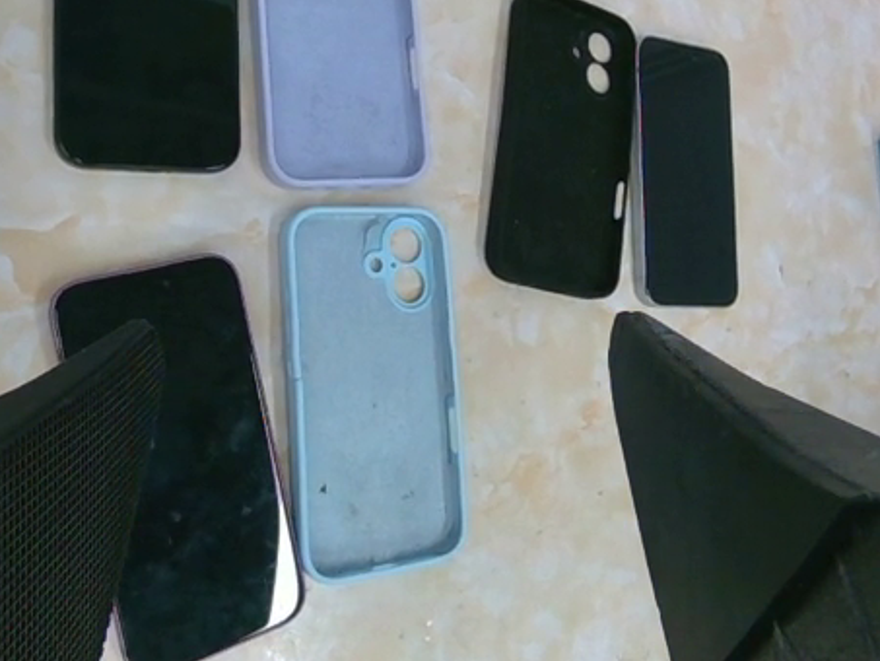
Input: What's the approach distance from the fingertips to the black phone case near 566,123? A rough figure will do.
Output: 23 cm.
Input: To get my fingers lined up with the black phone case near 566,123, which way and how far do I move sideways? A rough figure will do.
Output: Right 9 cm.
